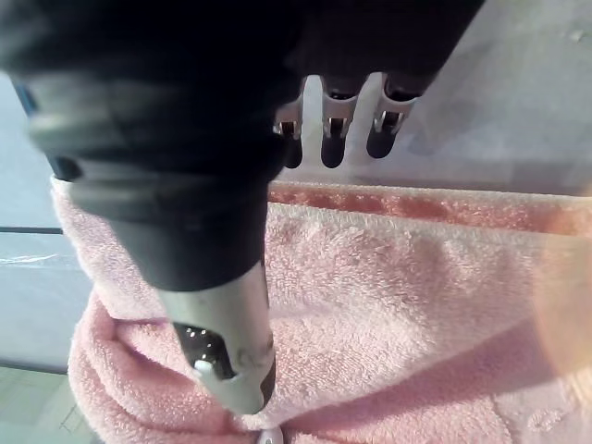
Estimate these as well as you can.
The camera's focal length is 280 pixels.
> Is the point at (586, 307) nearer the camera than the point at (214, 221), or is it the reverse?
the point at (214, 221)
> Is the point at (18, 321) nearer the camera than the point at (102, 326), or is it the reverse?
the point at (102, 326)
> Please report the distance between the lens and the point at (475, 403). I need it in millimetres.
154 mm
